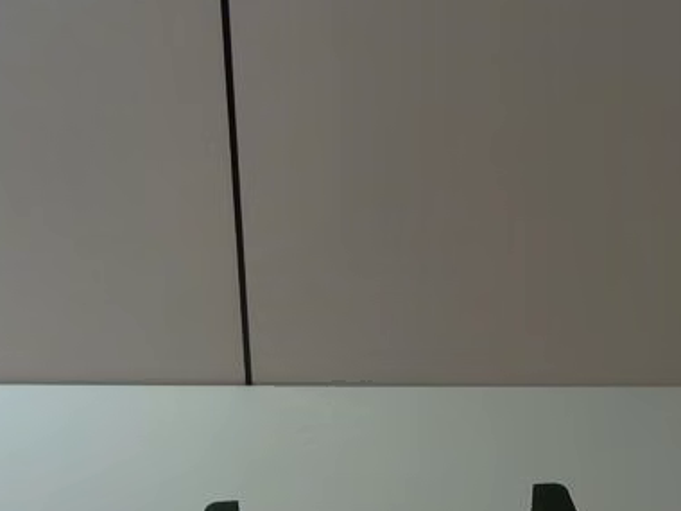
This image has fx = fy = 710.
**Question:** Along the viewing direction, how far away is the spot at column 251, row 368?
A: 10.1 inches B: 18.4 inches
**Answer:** B

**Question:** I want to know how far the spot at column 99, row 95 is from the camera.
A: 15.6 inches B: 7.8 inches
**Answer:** A

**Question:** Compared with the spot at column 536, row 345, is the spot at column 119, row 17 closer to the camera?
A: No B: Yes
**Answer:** B

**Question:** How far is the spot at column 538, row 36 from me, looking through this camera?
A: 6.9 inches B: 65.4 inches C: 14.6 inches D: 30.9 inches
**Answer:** C

